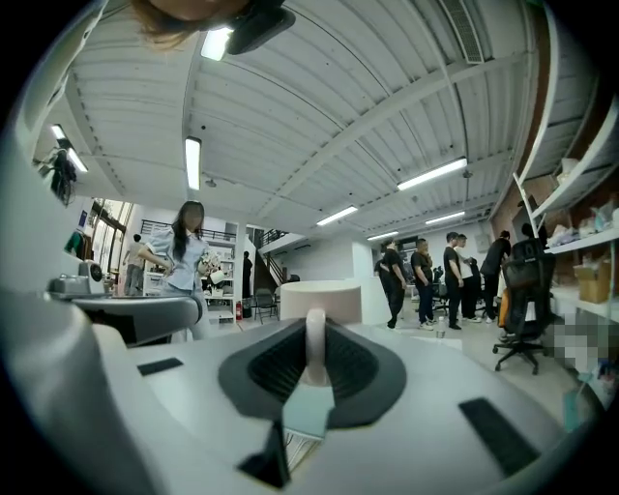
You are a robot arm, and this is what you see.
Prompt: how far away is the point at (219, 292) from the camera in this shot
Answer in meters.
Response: 2.98 m.

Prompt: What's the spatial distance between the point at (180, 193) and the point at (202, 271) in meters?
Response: 3.29 m.

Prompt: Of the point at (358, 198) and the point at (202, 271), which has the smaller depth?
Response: The point at (202, 271).

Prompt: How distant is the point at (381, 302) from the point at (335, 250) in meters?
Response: 5.62 m.

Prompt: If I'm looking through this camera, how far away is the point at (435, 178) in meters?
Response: 2.45 m.

